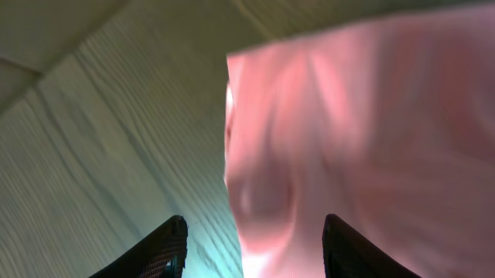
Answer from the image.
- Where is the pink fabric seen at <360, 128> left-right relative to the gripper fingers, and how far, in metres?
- 0.098m to the right.
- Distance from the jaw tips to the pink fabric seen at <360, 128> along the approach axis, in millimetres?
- 133mm.
